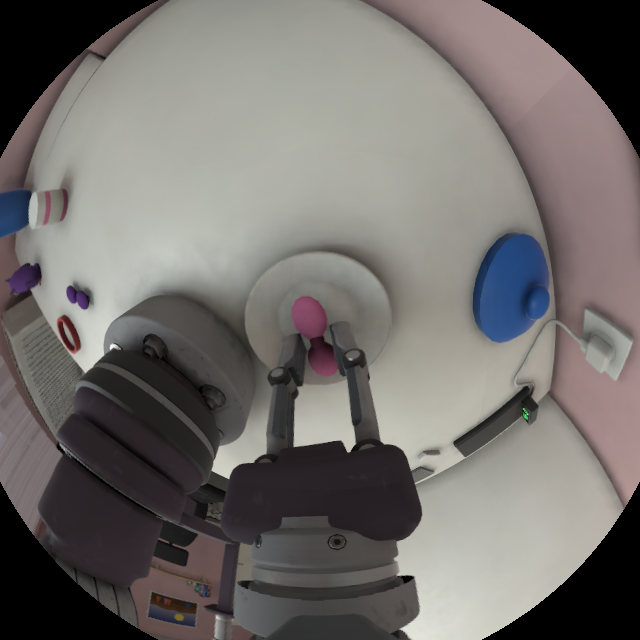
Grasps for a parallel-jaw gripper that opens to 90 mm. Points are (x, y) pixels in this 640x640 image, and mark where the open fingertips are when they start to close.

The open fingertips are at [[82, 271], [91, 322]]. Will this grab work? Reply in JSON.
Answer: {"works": true}

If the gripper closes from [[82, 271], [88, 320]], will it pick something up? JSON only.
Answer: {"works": true}

